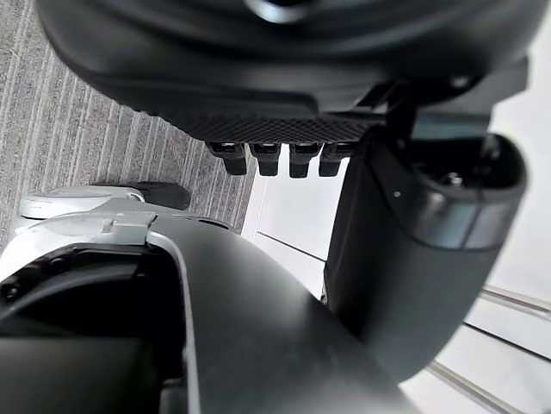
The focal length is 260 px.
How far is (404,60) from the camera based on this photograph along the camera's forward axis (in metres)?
0.04

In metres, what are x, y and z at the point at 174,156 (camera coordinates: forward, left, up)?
(0.570, 0.259, 0.142)

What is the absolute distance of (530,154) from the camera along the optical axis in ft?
0.58

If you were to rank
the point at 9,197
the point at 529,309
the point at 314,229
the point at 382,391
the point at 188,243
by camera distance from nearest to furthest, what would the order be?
1. the point at 382,391
2. the point at 188,243
3. the point at 529,309
4. the point at 314,229
5. the point at 9,197

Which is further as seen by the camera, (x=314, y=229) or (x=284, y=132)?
(x=314, y=229)

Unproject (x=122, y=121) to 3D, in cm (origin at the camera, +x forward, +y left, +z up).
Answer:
(51.7, 34.0, 20.0)

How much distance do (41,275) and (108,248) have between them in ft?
0.06

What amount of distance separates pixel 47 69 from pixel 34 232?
0.57 meters

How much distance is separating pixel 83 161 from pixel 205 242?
585mm

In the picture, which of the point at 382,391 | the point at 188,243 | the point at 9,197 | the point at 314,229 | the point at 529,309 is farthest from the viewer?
the point at 9,197

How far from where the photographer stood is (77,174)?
0.50m

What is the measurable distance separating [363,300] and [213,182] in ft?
1.98

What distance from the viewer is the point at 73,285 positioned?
0.07 m

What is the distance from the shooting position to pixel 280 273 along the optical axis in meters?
0.07

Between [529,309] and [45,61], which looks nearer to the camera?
[529,309]

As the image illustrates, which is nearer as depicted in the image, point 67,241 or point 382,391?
point 382,391

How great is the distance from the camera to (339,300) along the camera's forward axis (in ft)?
0.22

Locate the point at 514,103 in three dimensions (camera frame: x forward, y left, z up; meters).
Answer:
(0.190, -0.165, 0.086)

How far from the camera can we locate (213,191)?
62.3 cm

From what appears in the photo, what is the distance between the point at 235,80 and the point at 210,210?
0.61 metres

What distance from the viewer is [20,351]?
0.04 m

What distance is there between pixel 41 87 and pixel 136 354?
0.64 metres

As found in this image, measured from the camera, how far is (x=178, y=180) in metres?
0.58
